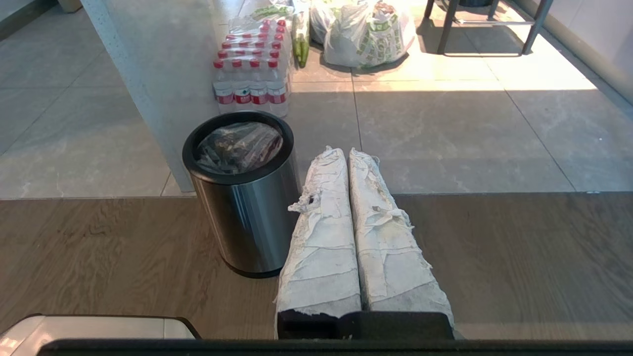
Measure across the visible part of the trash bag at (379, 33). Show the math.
Real size ≈ 37.9 cm
Endpoints: (326, 33), (414, 33)
Size in the image = 414 - 326 = 88 px
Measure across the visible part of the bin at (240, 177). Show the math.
Real size ≈ 38.6 cm
Endpoints: (234, 112), (251, 277)
Size in the image = sqrt((251 - 234)^2 + (277 - 112)^2) = 166 px
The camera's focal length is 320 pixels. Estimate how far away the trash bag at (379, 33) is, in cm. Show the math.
Depth = focal length * real size / size in the image = 320 * 37.9 / 88 = 137.8 cm
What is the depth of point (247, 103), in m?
1.14
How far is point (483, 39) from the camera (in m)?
1.60
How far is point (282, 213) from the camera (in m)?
0.64
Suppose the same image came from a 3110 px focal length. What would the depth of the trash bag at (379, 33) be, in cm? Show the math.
Depth = focal length * real size / size in the image = 3110 * 37.9 / 88 = 1339.4 cm
